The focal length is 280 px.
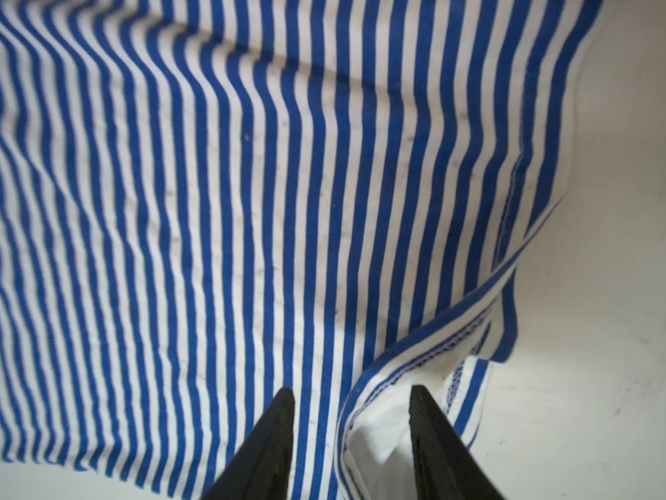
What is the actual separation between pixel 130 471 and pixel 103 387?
0.050 metres

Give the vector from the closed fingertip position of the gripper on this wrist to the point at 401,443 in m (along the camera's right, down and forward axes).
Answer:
(0.027, 0.036, 0.036)

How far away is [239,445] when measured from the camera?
0.148 metres

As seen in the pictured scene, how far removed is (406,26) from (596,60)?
2.57 inches

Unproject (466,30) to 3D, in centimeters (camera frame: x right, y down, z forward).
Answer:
(4.5, -6.9, 9.0)

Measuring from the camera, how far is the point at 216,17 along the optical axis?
3.89 inches

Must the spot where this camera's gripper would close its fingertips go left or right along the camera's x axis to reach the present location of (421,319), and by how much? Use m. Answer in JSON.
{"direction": "right", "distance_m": 0.033}

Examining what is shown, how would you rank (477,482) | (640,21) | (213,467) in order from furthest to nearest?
(213,467)
(640,21)
(477,482)

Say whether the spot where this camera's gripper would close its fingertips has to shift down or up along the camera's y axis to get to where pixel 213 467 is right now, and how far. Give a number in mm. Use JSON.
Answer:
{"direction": "down", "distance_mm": 59}

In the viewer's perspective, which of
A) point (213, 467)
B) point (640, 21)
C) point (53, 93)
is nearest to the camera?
point (640, 21)

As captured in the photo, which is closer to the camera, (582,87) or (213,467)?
(582,87)

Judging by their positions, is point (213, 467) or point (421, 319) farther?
point (213, 467)

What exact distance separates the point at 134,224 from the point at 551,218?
168mm

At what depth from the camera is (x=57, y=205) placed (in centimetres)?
12.5

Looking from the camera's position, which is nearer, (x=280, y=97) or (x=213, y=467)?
(x=280, y=97)

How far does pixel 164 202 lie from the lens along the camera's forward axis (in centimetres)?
11.8

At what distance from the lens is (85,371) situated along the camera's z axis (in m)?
0.147

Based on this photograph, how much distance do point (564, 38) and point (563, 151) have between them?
3.4 cm

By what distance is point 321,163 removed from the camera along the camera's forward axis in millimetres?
107

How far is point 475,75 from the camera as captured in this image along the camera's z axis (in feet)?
0.305

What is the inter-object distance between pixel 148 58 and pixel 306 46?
0.190 feet

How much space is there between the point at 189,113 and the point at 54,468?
200 mm

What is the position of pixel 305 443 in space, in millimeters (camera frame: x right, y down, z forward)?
(-13, 90, 142)

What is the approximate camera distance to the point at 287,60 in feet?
0.325

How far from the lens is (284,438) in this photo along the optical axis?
0.265ft

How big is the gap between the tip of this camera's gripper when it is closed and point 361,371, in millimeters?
32

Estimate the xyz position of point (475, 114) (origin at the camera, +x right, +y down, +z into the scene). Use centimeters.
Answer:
(5.1, -4.6, 9.6)
